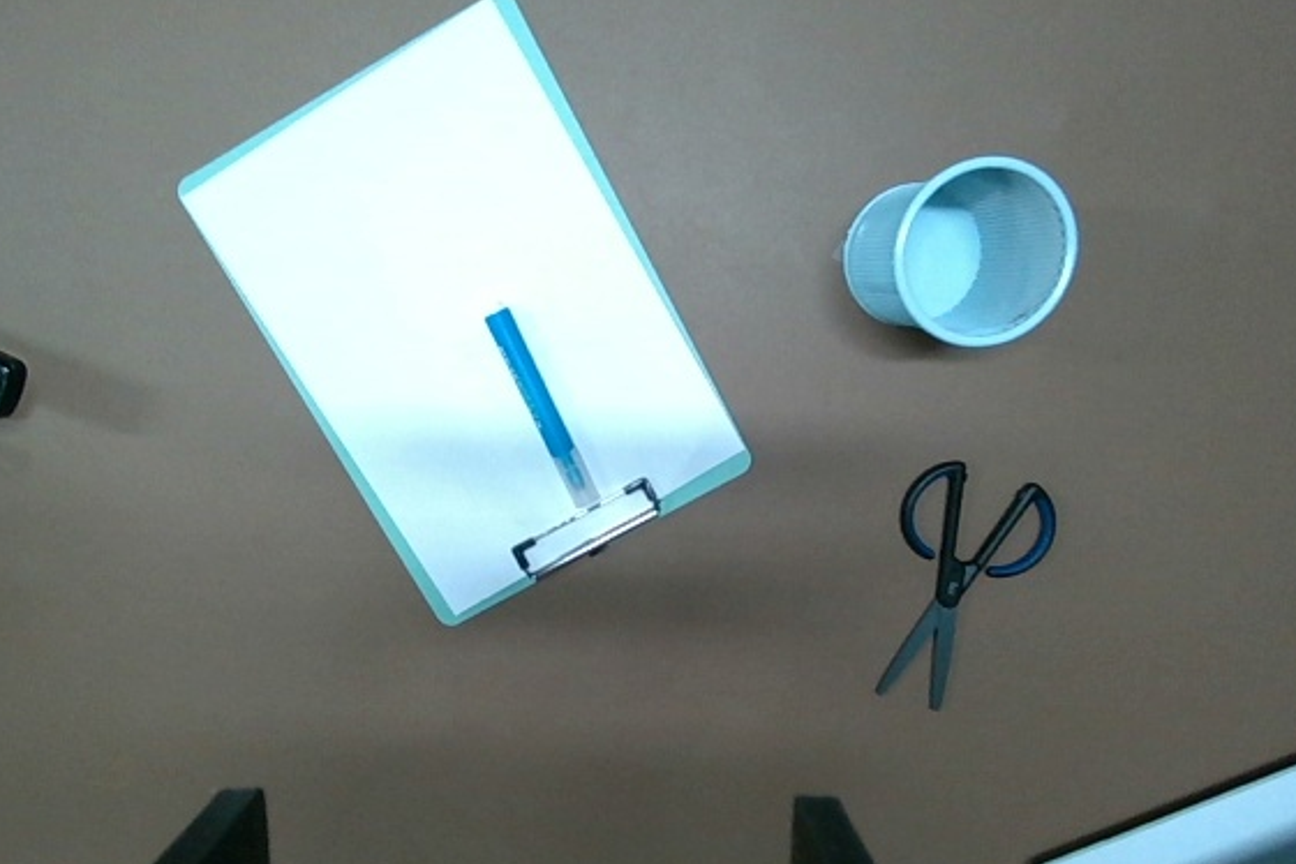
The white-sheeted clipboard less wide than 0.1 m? No
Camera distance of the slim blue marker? Approximately 0.531 m
